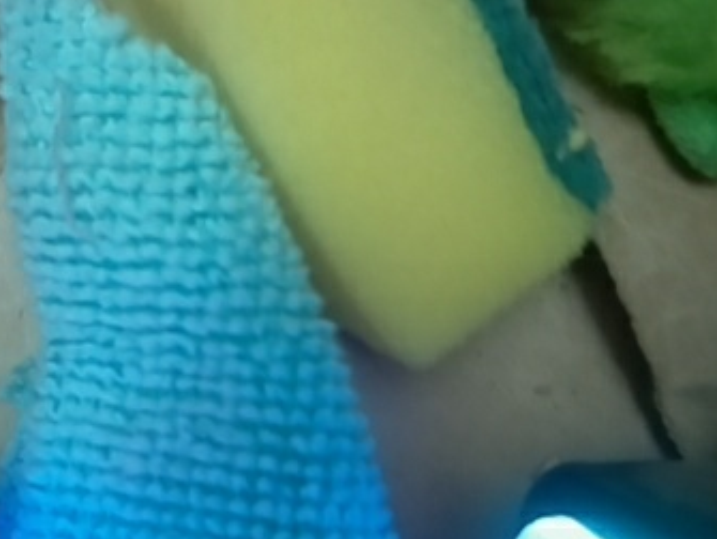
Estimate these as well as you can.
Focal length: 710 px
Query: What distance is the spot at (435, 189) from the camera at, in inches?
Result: 2.5
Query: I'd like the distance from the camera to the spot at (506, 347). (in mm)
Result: 93
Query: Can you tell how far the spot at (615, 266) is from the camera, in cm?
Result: 8.8
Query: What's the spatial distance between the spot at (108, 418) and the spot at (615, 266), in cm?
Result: 6.1
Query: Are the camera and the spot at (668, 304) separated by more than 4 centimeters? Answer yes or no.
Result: yes
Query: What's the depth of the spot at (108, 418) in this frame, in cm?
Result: 7.1
